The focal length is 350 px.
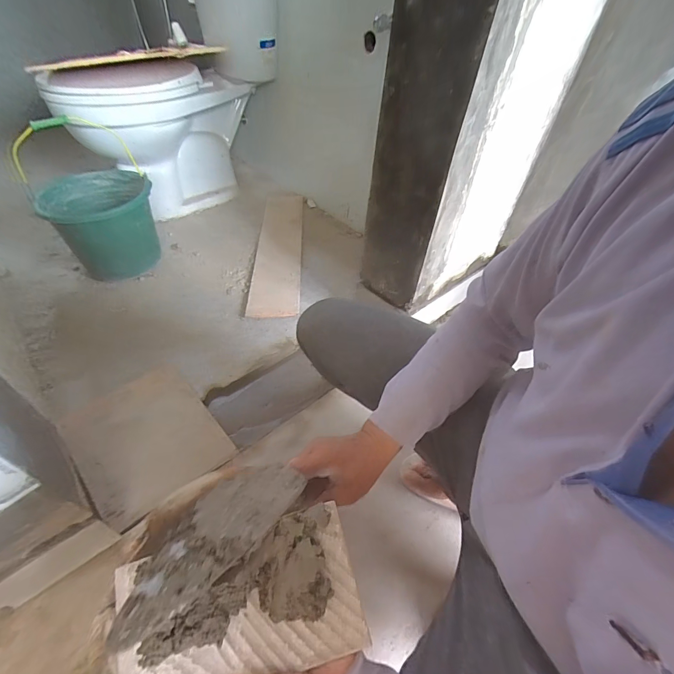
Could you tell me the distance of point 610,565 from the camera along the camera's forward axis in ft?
0.672

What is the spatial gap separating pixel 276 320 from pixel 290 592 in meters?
0.759

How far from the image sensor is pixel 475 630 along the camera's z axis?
1.043 feet

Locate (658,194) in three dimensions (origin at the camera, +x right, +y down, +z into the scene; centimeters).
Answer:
(17.3, -7.7, 19.5)

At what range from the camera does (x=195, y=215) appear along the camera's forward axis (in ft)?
4.090

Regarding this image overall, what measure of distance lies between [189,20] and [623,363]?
1656mm

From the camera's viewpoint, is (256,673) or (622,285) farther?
(256,673)

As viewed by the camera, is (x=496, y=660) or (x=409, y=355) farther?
(x=409, y=355)

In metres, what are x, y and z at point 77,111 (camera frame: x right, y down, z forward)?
(-0.658, -0.572, 0.889)

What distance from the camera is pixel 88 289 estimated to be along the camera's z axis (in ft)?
3.161

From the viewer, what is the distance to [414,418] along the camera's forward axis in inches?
16.62

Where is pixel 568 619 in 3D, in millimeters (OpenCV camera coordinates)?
(166, 203, 256)

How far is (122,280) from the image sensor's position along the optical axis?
1006mm

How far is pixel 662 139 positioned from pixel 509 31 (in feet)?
1.514

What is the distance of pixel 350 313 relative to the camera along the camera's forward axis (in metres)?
0.545

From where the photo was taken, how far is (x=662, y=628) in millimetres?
173

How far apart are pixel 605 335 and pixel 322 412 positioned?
2.016ft

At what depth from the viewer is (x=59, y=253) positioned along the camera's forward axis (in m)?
1.044

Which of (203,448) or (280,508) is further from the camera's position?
(203,448)

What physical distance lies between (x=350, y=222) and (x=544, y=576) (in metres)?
1.239

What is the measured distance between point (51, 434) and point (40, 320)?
1.656ft

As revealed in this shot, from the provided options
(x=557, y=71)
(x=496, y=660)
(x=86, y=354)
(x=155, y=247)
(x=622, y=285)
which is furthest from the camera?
(x=155, y=247)

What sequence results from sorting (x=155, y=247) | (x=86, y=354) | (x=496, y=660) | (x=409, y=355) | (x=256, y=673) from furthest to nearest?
(x=155, y=247)
(x=86, y=354)
(x=409, y=355)
(x=496, y=660)
(x=256, y=673)
